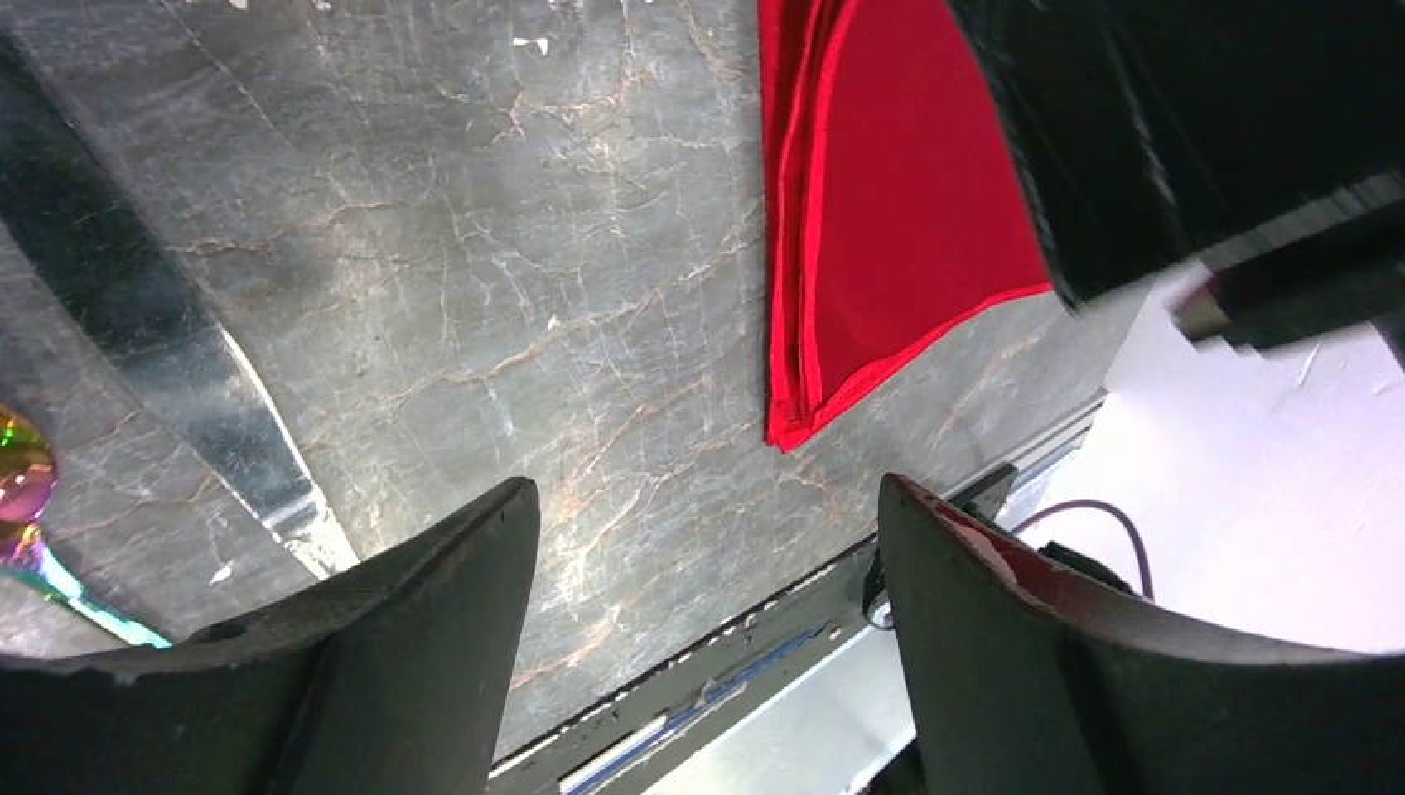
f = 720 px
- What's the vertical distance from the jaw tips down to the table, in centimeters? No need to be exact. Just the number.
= 8
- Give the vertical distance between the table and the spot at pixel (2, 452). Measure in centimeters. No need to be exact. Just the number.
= 2
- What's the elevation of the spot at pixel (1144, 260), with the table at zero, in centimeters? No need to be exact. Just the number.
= 13
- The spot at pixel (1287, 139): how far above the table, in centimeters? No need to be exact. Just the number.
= 14
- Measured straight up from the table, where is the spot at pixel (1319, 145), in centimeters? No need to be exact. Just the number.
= 14
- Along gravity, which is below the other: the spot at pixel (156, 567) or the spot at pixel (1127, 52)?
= spot at pixel (156, 567)
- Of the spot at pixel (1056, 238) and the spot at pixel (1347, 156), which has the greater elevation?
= spot at pixel (1347, 156)
